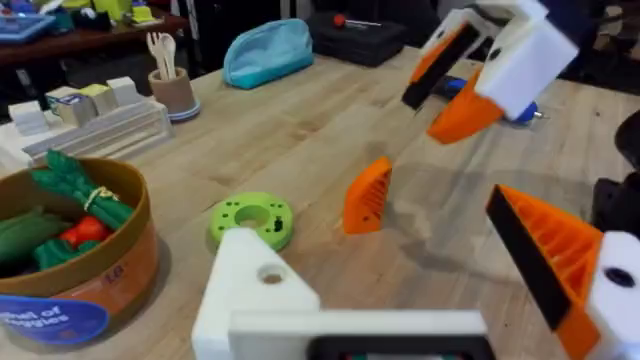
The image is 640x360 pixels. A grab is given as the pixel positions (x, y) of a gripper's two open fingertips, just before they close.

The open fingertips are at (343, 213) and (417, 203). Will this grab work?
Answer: No

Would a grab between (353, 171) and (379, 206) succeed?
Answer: Yes

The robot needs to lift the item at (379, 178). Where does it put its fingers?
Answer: [[335, 191], [404, 183]]

